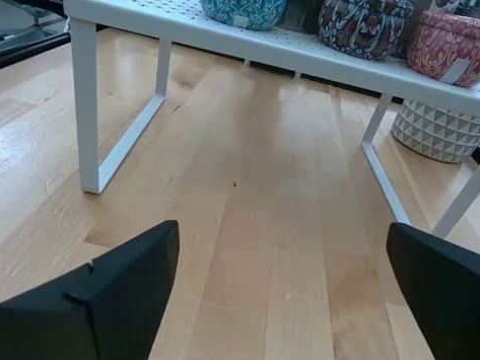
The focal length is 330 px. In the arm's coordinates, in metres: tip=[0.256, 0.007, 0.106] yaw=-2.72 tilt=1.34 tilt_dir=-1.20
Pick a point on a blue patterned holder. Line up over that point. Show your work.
Blue patterned holder: at (241, 18)
Going straight down, the gripper lands: below the picture
Gap right in the picture ~ -0.031 m
Gap up in the picture ~ 0.154 m
Picture right, in the arm's axes = (cos(yaw), sin(yaw)) = (cos(-2.72), sin(-2.72)) = (-0.912, -0.409)
Picture up, in the arm's axes = (-sin(yaw), cos(yaw)) = (0.409, -0.912)
Move = gap right * picture right + gap up * picture up = -0.031 * (-0.912, -0.409) + 0.154 * (0.409, -0.912) = (0.091, -0.128) m
Target = tip + move = (0.256, 0.007) + (0.091, -0.128) = (0.347, -0.121) m
Length of the move = sqrt(0.091**2 + (-0.128)**2) = 0.157 m
Lined up to begin with (within 0.02 m)? 0.157 >= 0.02, so no
